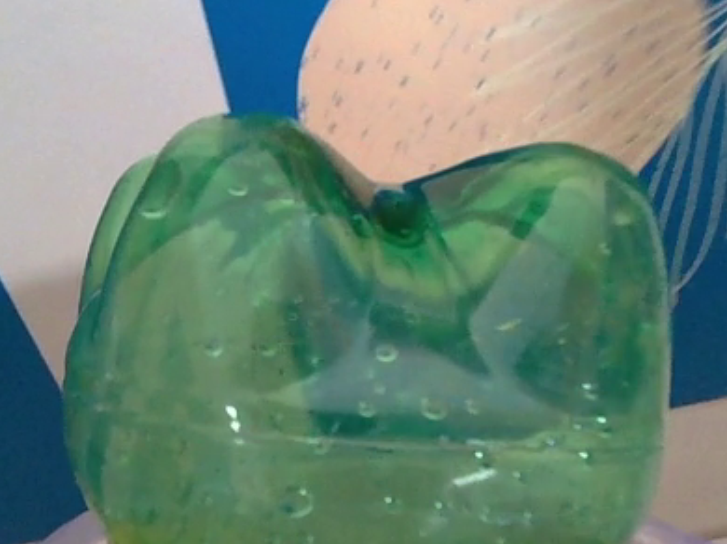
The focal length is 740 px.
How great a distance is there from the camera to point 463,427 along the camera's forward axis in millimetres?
74

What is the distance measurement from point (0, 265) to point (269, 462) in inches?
11.75

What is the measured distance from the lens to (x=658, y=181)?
14.30 inches

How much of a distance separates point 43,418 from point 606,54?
32.4 centimetres

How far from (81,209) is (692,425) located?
38.1 centimetres

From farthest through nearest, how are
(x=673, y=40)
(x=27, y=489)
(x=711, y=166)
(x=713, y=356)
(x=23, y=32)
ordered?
(x=713, y=356) > (x=27, y=489) > (x=711, y=166) > (x=673, y=40) > (x=23, y=32)

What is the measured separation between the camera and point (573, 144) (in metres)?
0.34

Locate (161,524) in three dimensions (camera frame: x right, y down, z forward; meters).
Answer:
(-0.020, 0.025, 0.068)

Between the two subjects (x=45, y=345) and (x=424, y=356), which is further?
(x=45, y=345)

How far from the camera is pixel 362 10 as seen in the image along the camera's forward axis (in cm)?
29.3

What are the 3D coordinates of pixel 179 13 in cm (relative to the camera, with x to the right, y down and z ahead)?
(-7.0, -9.7, 28.0)

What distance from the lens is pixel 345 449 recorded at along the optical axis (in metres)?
0.07

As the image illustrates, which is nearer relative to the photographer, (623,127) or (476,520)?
(476,520)

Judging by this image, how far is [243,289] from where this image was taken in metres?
0.07

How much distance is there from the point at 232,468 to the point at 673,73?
31.8 cm

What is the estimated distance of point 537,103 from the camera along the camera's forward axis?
1.079ft

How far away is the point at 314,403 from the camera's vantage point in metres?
0.07
